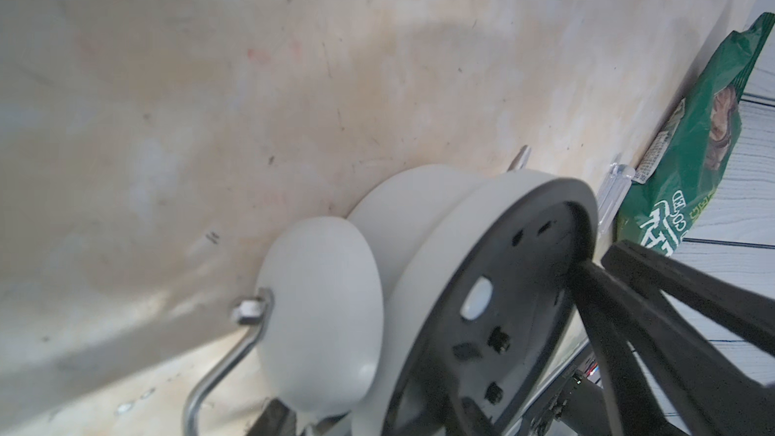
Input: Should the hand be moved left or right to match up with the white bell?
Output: left
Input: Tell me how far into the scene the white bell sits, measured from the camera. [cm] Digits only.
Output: 7.8
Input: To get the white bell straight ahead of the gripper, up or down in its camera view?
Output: up
